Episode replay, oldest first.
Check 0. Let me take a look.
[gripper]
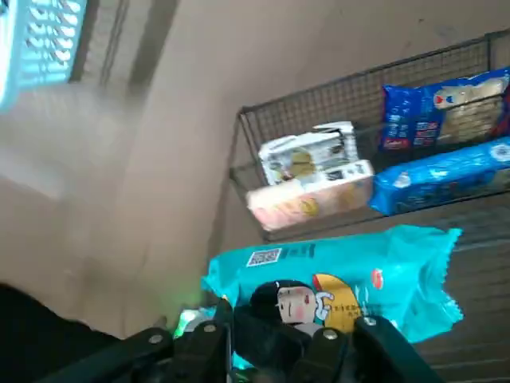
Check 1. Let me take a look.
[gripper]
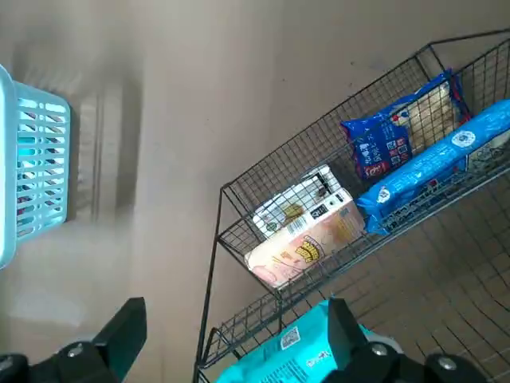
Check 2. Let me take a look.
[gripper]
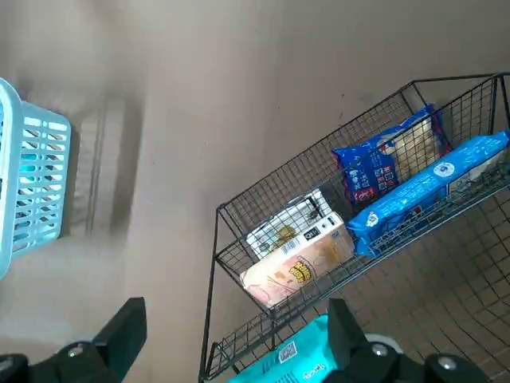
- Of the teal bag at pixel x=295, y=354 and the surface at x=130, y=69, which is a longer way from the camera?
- I'd go with the surface at x=130, y=69.
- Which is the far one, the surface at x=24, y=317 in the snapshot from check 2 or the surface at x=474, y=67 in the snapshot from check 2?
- The surface at x=24, y=317 in the snapshot from check 2 is the more distant one.
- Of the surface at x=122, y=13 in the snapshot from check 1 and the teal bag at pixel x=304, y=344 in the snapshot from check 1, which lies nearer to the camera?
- The teal bag at pixel x=304, y=344 in the snapshot from check 1 is nearer.
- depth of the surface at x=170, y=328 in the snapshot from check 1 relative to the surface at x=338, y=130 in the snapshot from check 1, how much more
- Looks like 9.9 cm.
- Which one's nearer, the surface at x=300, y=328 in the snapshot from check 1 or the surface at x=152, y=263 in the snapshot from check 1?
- Looks like the surface at x=300, y=328 in the snapshot from check 1.
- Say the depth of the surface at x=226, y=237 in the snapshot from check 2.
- Depth: 61.4 cm.
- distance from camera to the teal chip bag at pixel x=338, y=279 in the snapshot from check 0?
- It's about 13.5 cm away.
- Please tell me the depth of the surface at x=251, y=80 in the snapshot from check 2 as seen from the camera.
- About 58.7 cm from the camera.
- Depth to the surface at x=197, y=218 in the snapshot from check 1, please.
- Approximately 60.8 cm.
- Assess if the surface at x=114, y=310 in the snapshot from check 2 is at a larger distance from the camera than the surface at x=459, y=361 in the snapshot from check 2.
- Yes.
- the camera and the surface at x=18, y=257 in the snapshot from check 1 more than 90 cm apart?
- No.
